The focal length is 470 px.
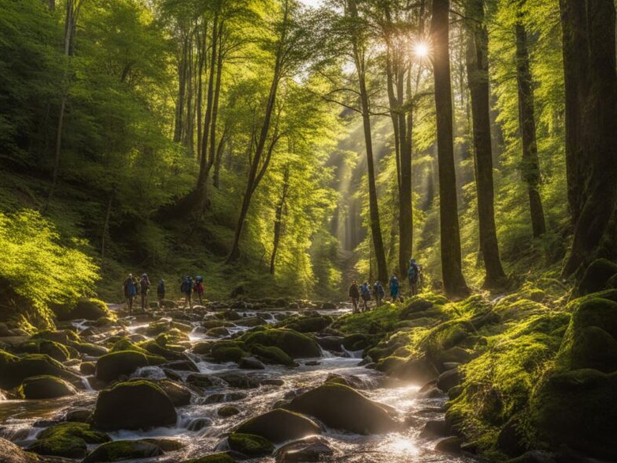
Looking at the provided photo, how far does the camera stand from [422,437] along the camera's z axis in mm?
5925

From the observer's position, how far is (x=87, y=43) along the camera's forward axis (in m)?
28.7

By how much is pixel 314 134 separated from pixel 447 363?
907 inches

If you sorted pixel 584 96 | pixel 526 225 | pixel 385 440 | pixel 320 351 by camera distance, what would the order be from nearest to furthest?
pixel 385 440 → pixel 584 96 → pixel 320 351 → pixel 526 225

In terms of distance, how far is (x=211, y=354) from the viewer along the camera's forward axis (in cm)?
1205

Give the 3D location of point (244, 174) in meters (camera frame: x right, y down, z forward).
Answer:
(-4.76, -4.20, 34.65)

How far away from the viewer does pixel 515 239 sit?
19335 mm

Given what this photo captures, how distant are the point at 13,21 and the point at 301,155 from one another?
19.0m

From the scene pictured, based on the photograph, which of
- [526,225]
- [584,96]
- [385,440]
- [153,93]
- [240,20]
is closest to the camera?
[385,440]

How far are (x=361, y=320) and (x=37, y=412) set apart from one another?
34.1 feet

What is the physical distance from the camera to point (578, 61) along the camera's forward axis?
35.3ft

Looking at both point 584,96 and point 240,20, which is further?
point 240,20

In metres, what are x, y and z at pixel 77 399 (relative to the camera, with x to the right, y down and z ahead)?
(-4.12, 2.99, 8.32)

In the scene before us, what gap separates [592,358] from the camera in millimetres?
4893

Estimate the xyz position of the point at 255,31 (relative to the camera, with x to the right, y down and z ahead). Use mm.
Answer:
(-3308, -12379, 29062)

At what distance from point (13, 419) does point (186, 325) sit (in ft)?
31.4

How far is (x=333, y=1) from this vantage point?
20.0 meters

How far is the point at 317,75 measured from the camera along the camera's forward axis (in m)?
24.6

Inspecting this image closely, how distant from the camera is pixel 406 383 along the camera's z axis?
878 centimetres

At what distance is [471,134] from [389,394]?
616 inches

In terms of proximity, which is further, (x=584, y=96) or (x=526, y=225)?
(x=526, y=225)

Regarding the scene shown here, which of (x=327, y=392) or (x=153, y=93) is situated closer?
(x=327, y=392)

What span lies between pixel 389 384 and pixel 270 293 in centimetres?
2171
